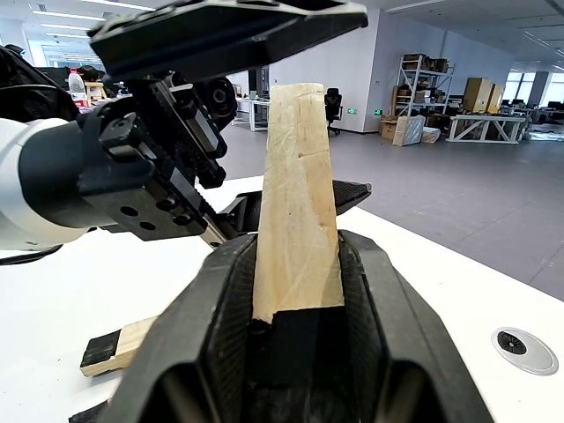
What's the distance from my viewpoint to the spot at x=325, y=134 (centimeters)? 11.3 centimeters or so.
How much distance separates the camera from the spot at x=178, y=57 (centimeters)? Roughly 9.3 centimeters.
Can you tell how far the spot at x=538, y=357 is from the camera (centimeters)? Maybe 26.6 centimeters.
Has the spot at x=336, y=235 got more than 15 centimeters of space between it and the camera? no
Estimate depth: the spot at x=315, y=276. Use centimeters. About 8.6 centimeters from the camera.
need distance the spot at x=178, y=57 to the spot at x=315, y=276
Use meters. approx 0.088 meters
